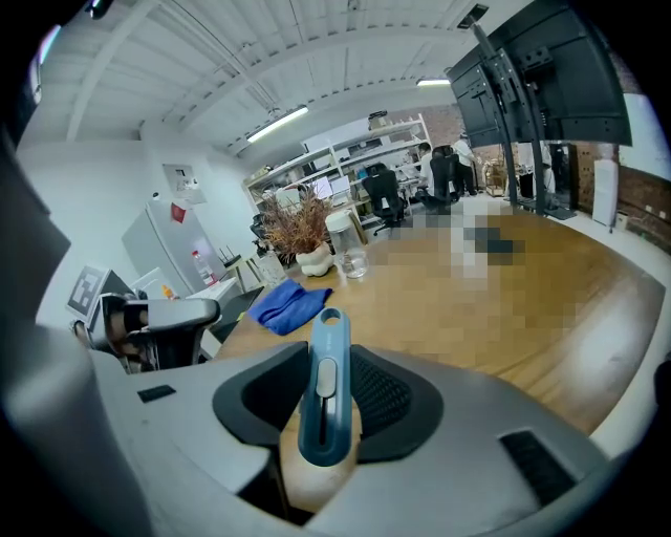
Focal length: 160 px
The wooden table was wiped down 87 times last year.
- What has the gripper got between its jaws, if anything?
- A blue utility knife
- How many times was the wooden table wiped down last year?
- 87 times
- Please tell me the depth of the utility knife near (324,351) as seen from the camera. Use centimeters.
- Roughly 10.8cm.
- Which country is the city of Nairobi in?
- Nairobi is in Kenya.
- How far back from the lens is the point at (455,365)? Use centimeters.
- 13.9cm.
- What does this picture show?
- It shows a gripper with a blue cutter between its jaws above a wooden table in a workshop-like office.
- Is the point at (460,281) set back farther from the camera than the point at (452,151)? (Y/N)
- N
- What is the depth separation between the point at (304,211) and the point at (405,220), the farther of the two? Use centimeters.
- The point at (405,220) is 222.4cm farther back.
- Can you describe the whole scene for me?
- A wide-angle view looks across a wooden table in a bright, white-ceilinged room, with gripper jaws in the foreground. On the table are a blue cloth, a clear container and a white vase of dried reddish-brown plants, and part of the tabletop is pixelated. Behind it are shelves, office chairs, a few people and a large screen on a stand.
